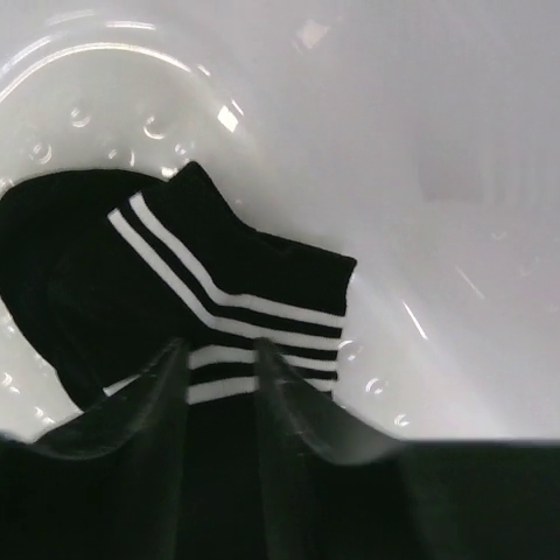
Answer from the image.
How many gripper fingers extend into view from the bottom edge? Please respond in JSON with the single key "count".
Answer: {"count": 2}
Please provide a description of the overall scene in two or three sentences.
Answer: Black fabric with white stripes, resembling socks, lies on a glossy white surface that appears to be the inside of a basin or tub. The surface bears bright reflections and small round marks. Dark, blurred gripper fingers extend into view from the bottom edge.
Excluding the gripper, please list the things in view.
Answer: Striped sock-like fabric, glossy white basin-like surface
If I'm looking through this camera, how far away is the point at [34, 70]? In centimeters, please. Number only.
Answer: 14.2
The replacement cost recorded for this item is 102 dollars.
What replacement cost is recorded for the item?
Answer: The recorded replacement cost is 102 dollars.
